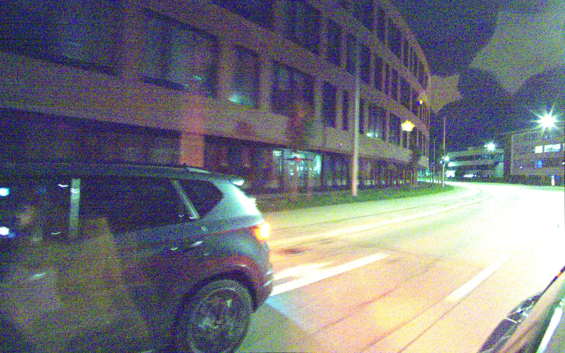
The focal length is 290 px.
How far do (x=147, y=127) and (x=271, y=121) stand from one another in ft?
20.2

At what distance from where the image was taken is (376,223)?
8685 millimetres

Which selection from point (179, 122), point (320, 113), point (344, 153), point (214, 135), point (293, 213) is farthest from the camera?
point (344, 153)

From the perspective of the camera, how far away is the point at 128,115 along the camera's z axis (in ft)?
36.2

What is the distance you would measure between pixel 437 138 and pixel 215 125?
217 feet

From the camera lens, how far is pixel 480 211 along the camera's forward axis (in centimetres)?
1288

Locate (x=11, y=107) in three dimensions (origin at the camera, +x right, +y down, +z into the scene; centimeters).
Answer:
(-923, -219, 1006)

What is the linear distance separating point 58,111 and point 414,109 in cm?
3378

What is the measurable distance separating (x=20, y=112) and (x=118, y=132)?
3292 millimetres

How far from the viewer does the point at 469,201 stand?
54.6 feet

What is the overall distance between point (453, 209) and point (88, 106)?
15.4 m

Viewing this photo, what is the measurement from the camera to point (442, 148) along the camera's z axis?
114ft

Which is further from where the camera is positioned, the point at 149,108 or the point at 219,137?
the point at 219,137

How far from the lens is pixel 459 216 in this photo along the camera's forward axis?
36.3 ft

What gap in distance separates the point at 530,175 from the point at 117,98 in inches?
3868

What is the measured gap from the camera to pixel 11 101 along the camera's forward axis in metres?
9.18

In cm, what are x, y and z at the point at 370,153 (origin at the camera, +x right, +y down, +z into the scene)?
(788, -159, 2516)

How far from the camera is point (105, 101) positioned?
1054 cm

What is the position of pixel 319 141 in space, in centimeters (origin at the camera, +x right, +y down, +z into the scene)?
(261, -199, 1886)

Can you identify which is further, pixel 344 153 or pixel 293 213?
pixel 344 153

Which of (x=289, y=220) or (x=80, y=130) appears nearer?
(x=289, y=220)

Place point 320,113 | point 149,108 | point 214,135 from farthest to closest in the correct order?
point 320,113 > point 214,135 > point 149,108

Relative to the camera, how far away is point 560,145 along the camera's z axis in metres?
79.8
